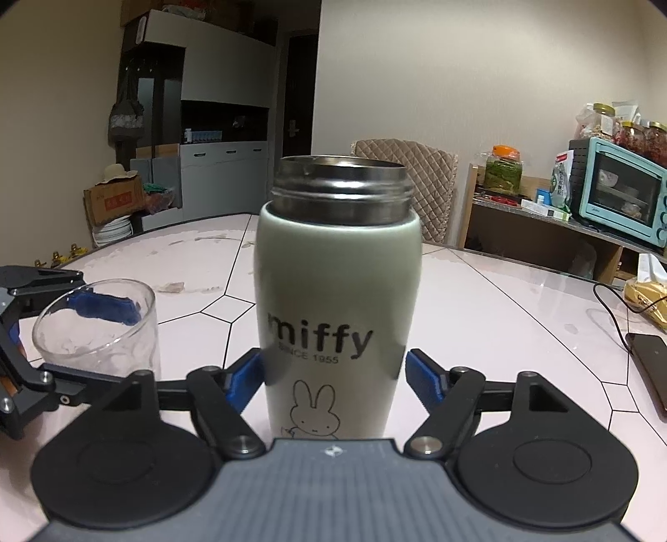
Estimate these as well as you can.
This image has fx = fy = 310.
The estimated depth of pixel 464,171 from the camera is 1.17 meters.
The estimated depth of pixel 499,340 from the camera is 0.30 meters.
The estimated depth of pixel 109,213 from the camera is 1.63 meters.
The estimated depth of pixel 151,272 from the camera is 0.38 meters.
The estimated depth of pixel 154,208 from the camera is 1.95 meters.
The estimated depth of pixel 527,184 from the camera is 1.07 meters.
